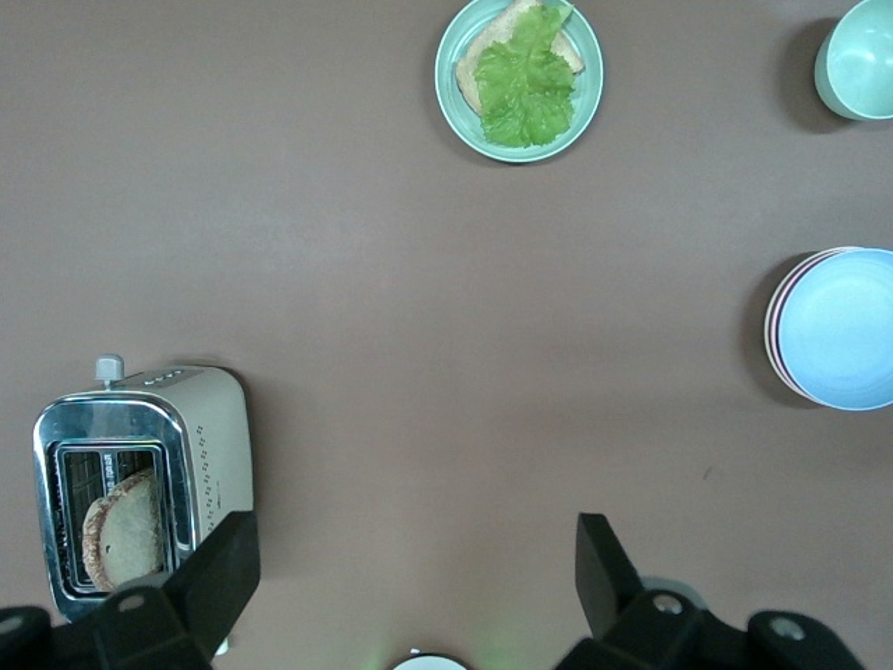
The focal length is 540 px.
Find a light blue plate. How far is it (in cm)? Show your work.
Position in the image: (844, 327)
Opposite edges: (835, 256), (835, 406)
Apparent span = 406 − 256 = 150 px
Real span ≈ 18.9 cm
Depth = focal length × real span / apparent span = 540 × 18.9 / 150 = 68.0 cm
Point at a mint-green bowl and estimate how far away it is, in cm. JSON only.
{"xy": [858, 56], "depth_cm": 64.5}
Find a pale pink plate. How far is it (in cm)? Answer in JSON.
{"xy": [772, 320], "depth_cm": 66.4}
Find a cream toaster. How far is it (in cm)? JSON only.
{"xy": [214, 438], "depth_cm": 59.0}
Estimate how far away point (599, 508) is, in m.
0.723
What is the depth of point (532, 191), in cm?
67.0
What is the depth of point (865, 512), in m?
0.731
